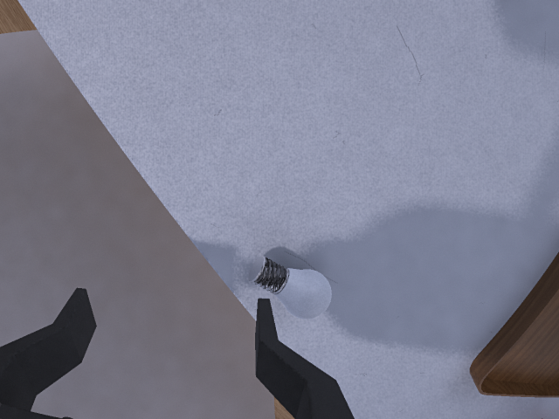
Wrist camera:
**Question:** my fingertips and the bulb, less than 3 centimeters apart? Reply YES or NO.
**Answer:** NO

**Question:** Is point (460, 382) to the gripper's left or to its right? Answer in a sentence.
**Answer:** The side of the gripper that point (460, 382) is on is the right.

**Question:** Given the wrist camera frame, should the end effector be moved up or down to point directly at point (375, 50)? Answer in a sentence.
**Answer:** For pointing at point (375, 50), the required shift in the wrist image is up.

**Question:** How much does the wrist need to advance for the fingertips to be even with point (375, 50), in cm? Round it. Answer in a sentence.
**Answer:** Projected onto the approach axis, the distance from the fingertips to point (375, 50) comes to 5 centimeters.

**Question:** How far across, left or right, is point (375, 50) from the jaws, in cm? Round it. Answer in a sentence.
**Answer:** I need to move sideways to line up with point (375, 50), and the move is 8 centimeters to the right.

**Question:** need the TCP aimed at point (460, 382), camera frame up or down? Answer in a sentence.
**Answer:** To line up on point (460, 382), the camera view shows the gripper should go down.

